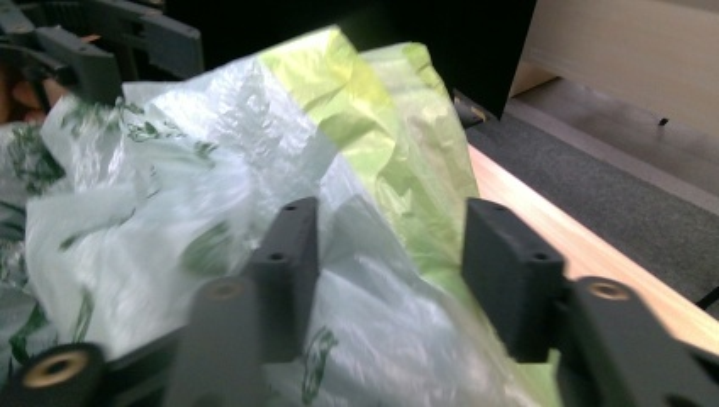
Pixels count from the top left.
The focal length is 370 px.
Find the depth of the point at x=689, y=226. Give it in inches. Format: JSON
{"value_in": 48.2}

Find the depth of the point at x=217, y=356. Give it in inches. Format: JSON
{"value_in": 2.1}

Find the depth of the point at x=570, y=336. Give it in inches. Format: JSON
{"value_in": 2.7}

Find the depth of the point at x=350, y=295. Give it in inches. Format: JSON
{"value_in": 4.4}

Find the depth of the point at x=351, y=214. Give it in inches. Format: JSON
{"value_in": 4.9}

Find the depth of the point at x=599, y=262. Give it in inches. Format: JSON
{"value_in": 16.4}

